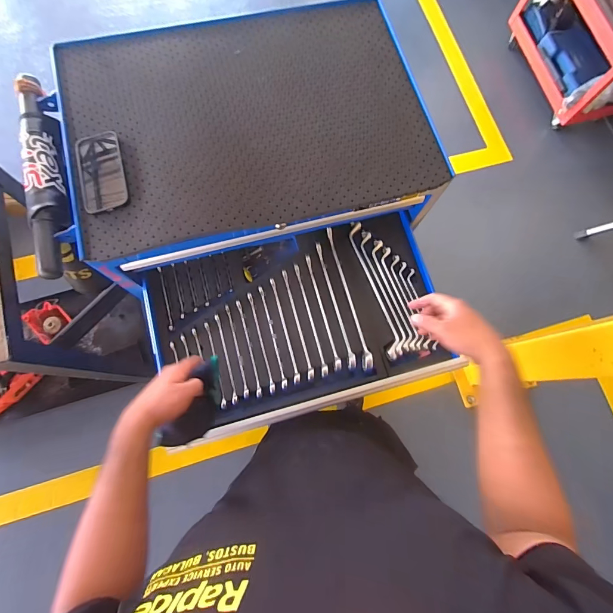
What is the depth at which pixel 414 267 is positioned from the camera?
2.589 ft

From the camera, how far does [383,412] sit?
4.558ft

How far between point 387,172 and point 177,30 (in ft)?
1.713

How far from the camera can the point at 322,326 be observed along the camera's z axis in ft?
2.424

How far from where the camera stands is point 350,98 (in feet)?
2.294

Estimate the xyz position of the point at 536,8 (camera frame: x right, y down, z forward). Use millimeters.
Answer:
(1214, -1576, 1859)

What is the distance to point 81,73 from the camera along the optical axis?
67.4 cm

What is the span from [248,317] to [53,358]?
105.2 cm

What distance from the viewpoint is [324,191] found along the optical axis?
0.643 metres

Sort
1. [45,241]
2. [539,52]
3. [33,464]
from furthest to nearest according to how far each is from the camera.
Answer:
1. [539,52]
2. [33,464]
3. [45,241]

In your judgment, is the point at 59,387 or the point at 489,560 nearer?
the point at 489,560

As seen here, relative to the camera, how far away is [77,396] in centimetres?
145.3

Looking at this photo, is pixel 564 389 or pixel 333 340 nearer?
pixel 333 340

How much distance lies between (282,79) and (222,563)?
775 mm

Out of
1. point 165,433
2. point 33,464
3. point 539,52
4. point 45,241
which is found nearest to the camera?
point 165,433

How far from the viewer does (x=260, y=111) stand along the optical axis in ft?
2.217

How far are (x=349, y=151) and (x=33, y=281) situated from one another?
1.361m

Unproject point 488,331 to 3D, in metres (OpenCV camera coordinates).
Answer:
(0.242, 0.033, 0.469)

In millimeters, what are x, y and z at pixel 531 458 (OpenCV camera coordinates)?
(275, 185, 429)

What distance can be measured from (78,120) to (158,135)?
152 millimetres

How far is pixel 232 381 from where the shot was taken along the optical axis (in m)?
0.705

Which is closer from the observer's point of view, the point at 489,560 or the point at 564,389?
the point at 489,560

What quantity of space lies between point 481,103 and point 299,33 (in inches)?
60.75
